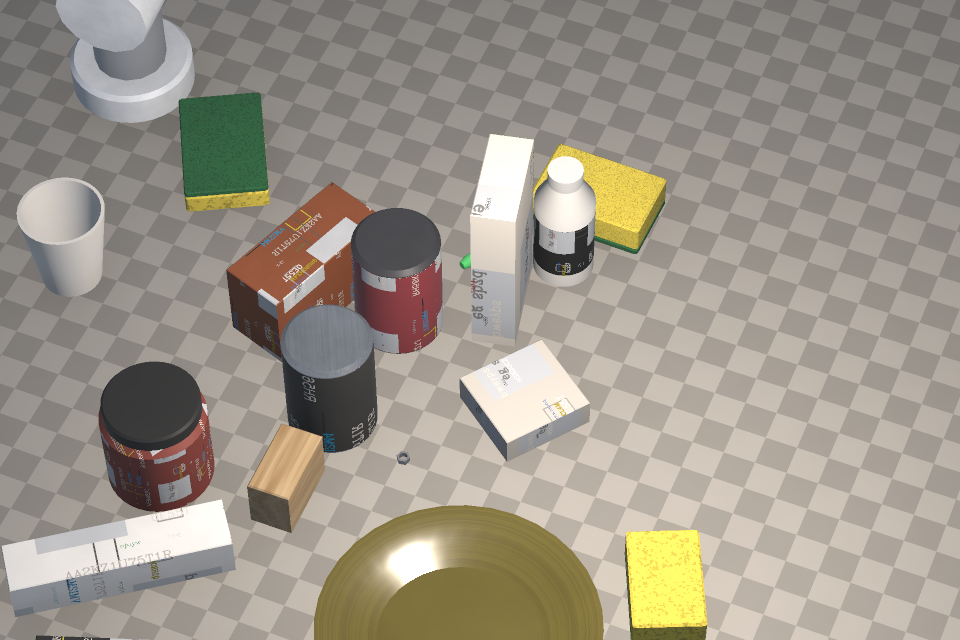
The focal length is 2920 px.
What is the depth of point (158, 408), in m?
2.299
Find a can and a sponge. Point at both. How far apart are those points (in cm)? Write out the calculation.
Can: at (330, 376), depth ≈ 230.7 cm
Sponge: at (665, 585), depth ≈ 227.6 cm
Gap in the image plane ≈ 30.8 cm
Depth gap = 230.7 − 227.6 = 3.1 cm
Total distance = √(gap in the image plane² + depth gap²) = √(30.8² + 3.1²) = 31.0 cm
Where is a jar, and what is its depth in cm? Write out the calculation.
Location: (156, 436)
Edge pixels: (143, 363), (170, 509)
Size in pixels = √((170 − 143)² + (509 − 363)²) = 148 px
True size ≈ 12.0 cm
Distance from the camera = focal length × true size ÷ size in pixels = 2920 × 12.0 ÷ 148 = 236.8 cm
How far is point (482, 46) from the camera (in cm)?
267.1
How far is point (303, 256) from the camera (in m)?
2.419
